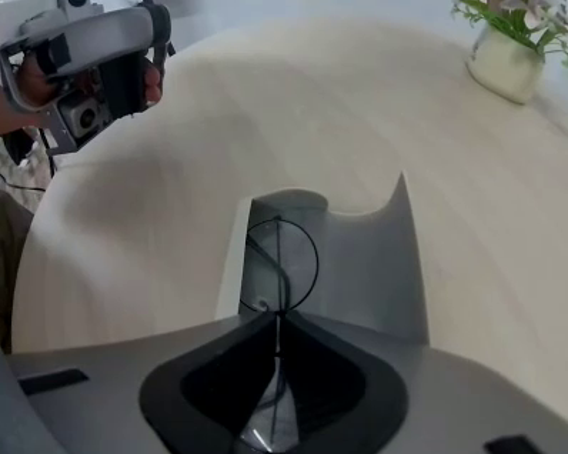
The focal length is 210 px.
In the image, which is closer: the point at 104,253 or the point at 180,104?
the point at 104,253

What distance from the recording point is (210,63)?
27.0cm

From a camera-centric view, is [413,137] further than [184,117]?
No

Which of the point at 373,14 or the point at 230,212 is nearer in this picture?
the point at 230,212

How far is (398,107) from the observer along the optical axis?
183 millimetres

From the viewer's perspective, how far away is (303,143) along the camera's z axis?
0.172 meters

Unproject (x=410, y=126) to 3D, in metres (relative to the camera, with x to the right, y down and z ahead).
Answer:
(0.118, -0.092, 0.171)

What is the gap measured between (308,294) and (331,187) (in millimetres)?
76

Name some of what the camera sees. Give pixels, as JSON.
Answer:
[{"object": "open glasses case", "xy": [363, 261]}, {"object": "thin wire glasses", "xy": [281, 261]}]

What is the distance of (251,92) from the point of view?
0.706ft

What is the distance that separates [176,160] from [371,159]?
0.172 m

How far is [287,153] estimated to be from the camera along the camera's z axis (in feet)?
0.556

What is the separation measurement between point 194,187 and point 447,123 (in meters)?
0.246

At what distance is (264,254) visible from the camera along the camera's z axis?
0.144 metres

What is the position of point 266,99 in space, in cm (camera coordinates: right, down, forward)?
(-1.9, -13.6, 20.6)

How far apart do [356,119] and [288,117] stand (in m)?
0.063

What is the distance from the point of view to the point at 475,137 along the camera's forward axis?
16.0 cm

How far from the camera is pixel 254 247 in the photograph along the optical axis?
0.145 m
